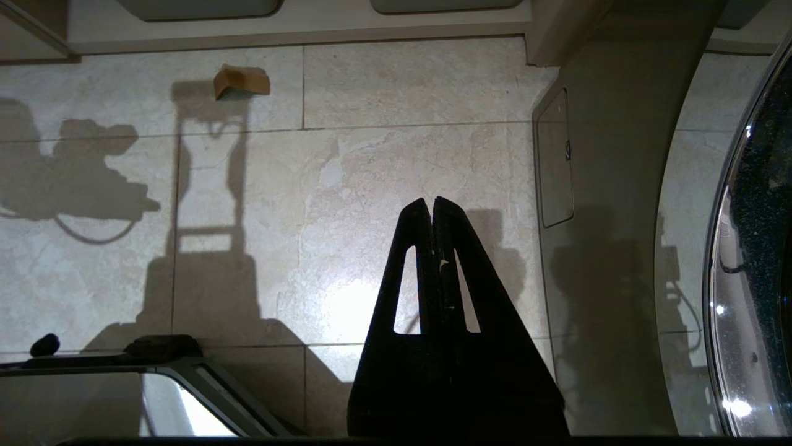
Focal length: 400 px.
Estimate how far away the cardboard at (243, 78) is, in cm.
60.4
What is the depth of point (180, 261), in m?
0.611
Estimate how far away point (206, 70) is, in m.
0.648
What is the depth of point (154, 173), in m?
0.629
